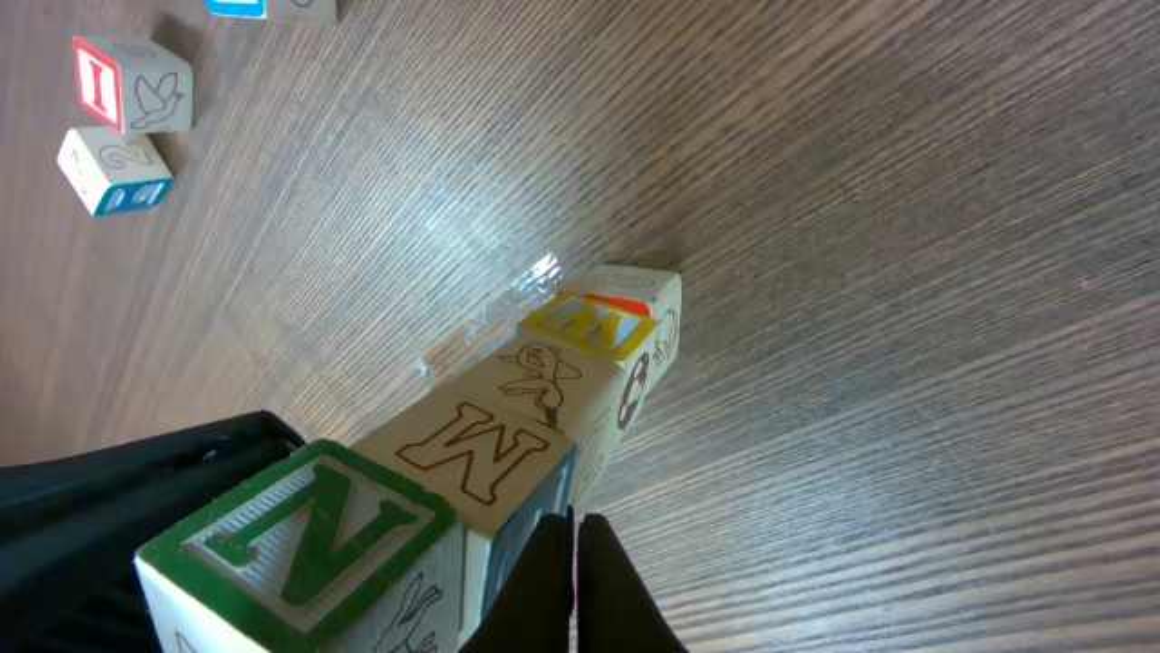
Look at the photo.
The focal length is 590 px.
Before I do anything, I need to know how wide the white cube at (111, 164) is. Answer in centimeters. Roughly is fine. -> 4 centimeters
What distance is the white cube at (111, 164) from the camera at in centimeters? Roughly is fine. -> 27 centimeters
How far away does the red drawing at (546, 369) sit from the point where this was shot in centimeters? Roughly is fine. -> 13 centimeters
